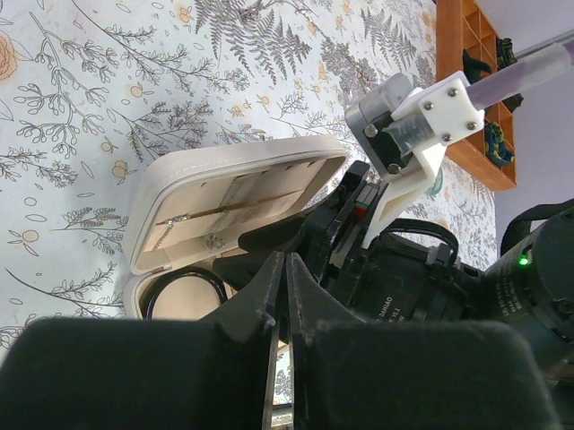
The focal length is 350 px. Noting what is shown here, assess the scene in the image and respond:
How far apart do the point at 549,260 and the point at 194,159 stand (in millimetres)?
159

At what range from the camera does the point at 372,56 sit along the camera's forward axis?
516 mm

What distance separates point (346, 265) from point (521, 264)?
0.070 m

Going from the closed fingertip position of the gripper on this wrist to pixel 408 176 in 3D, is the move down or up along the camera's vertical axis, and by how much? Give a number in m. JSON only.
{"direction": "up", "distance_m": 0.038}

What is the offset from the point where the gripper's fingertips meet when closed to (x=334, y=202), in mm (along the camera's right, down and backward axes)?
(28, -28, -37)

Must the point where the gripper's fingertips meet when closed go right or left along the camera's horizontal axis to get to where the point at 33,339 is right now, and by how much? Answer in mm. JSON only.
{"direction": "left", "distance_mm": 21}

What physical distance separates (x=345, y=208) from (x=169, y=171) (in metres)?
0.091

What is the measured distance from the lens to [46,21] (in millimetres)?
245

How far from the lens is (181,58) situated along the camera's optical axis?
0.310m

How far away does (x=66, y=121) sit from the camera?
0.246 m

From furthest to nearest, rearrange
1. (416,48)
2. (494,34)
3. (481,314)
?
1. (494,34)
2. (416,48)
3. (481,314)

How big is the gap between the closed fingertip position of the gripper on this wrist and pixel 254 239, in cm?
11.7

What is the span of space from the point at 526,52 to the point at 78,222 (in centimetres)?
102.2

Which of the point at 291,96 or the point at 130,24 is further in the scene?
the point at 291,96

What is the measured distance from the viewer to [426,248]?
19.9 cm

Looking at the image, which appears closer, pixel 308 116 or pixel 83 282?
pixel 83 282

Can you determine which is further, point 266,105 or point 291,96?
point 291,96

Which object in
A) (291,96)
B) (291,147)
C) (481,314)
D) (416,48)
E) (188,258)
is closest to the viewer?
(481,314)

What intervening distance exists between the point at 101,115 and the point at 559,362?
1.008ft

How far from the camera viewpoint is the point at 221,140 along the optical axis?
0.329 meters

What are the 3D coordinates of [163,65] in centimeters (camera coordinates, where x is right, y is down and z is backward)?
(-10.8, -13.3, -29.9)

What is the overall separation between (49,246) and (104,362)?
0.803 feet

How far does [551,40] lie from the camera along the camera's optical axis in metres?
0.802

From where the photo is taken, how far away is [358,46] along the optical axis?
1.622 feet

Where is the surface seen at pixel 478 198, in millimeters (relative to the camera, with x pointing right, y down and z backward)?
(390, -44, -713)

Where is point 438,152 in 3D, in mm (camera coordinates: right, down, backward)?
(64, -29, -149)

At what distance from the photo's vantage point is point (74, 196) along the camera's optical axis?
24.4cm
